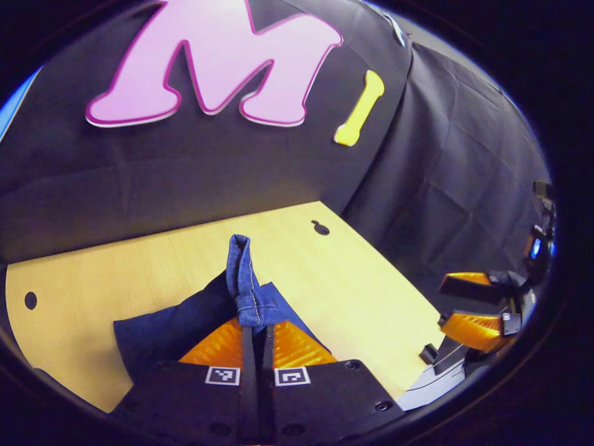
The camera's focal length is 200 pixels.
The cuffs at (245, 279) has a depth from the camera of 13.2 centimetres.
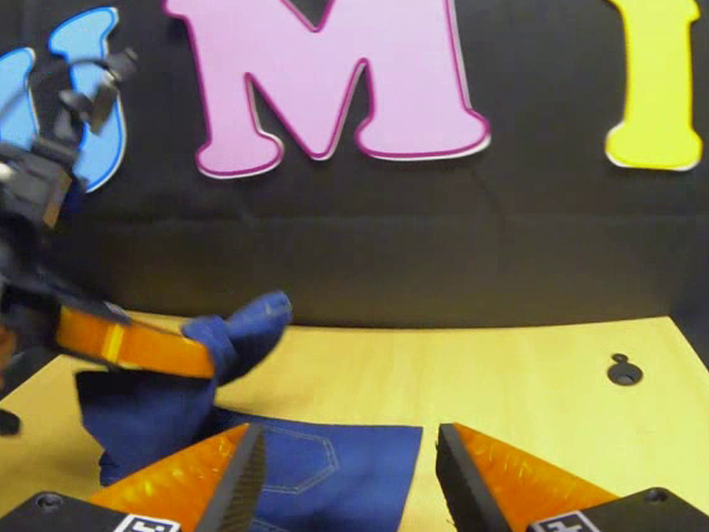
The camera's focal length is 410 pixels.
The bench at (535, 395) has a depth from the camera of 45.0 centimetres.
